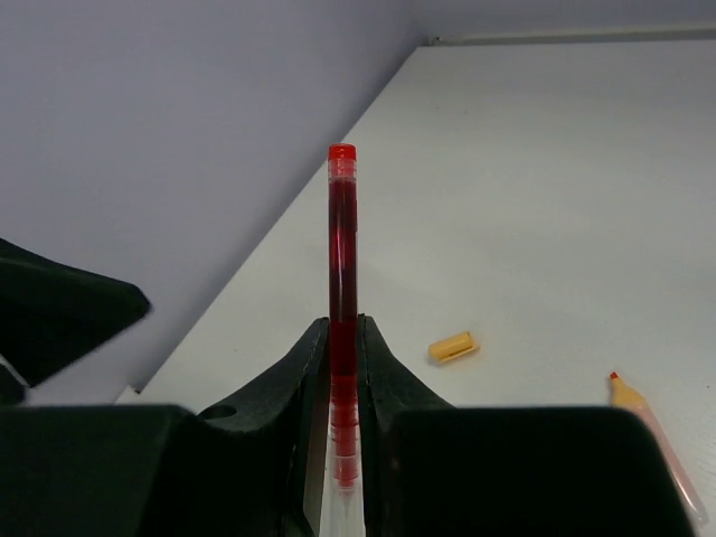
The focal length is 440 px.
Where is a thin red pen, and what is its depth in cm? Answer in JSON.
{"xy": [341, 153], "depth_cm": 14.3}
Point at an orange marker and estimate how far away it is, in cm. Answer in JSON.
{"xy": [624, 397], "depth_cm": 31.2}
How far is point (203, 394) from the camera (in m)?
0.52
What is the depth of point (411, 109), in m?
0.65
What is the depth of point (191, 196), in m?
0.58
